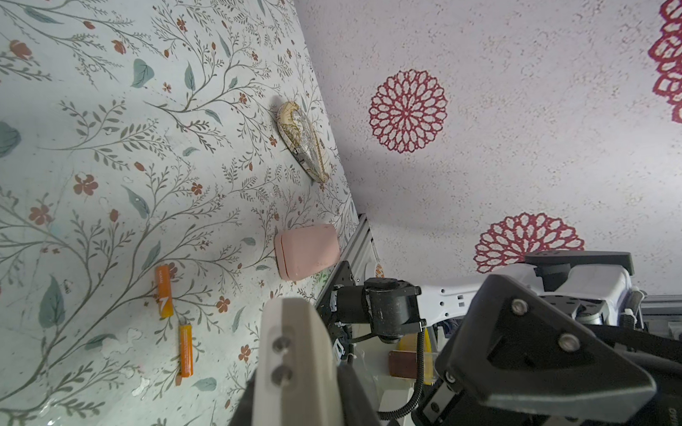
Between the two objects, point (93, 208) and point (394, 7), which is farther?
point (394, 7)

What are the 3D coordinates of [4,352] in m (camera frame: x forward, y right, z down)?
(0.144, -0.202, 0.079)

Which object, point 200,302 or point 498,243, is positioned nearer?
point 200,302

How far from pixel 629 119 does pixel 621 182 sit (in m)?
0.11

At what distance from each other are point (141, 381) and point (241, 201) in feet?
0.68

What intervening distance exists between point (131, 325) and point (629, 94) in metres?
0.81

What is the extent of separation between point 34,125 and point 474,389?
0.965ft

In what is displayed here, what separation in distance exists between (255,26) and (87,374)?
48.3 centimetres

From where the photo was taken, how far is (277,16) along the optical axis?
53.4cm

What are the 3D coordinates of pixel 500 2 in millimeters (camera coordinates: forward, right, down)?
(571, 286, -361)

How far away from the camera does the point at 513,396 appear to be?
10.6 centimetres

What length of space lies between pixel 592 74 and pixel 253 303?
0.69 metres

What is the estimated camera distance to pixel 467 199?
71.9cm

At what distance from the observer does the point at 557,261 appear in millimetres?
466

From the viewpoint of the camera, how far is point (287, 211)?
1.474 ft

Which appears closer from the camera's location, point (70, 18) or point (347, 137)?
point (70, 18)

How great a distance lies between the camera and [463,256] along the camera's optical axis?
2.545 ft

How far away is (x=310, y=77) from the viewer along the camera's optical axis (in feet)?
2.02

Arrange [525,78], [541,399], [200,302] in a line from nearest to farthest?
[541,399], [200,302], [525,78]

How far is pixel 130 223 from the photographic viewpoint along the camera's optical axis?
224 millimetres

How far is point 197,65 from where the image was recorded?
325mm

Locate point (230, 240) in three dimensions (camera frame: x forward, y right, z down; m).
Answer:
(0.326, -0.135, 0.031)

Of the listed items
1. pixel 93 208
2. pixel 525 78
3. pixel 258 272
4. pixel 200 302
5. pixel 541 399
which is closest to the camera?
pixel 541 399
